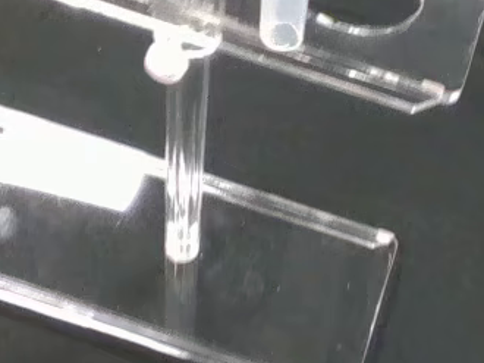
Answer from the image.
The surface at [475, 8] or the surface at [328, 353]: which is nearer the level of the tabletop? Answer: The surface at [328, 353].
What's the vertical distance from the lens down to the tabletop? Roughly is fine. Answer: Approx. 37 cm.
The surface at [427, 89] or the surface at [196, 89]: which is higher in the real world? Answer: The surface at [427, 89].
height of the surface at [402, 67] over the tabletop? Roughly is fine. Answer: Approx. 19 cm.
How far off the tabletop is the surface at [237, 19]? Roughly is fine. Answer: Approx. 19 cm.
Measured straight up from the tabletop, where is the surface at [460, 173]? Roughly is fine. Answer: Approx. 0 cm.
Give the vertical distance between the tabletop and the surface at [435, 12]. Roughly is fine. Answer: Approx. 19 cm.
